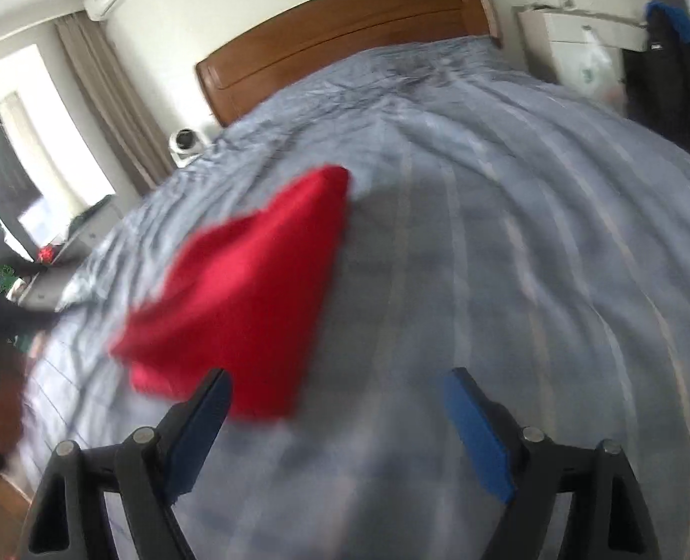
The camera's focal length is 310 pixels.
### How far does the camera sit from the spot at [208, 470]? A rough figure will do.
15 cm

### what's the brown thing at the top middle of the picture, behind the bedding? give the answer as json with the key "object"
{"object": "wooden headboard"}

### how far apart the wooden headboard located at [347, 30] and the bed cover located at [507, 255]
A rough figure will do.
157 cm

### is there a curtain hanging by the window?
yes, there's a curtain hanging beside the window.

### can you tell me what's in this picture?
a robot gripper is reaching over a bed with striped grey-blue bedding and a red piece of cloth on it, with a wooden headboard at the back and a bright window on the left.

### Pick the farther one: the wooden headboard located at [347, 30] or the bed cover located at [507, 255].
The wooden headboard

